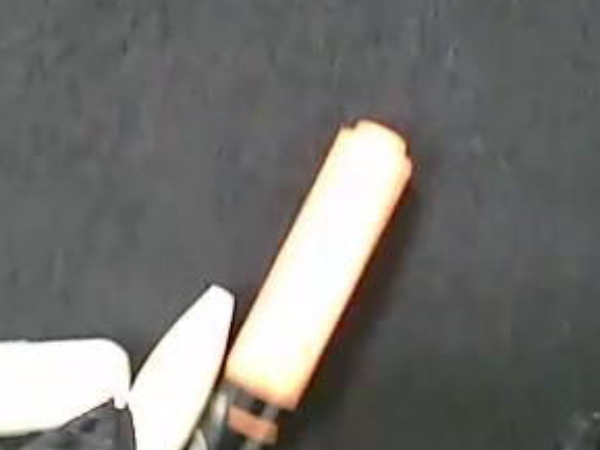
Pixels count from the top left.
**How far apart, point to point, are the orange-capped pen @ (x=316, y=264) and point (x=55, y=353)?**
4.4 cm

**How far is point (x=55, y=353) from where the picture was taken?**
14.5 cm

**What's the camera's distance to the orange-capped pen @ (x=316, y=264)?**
14.7 cm

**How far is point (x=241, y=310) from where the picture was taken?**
15.5 cm

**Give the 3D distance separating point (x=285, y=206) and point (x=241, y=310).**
1.9 cm

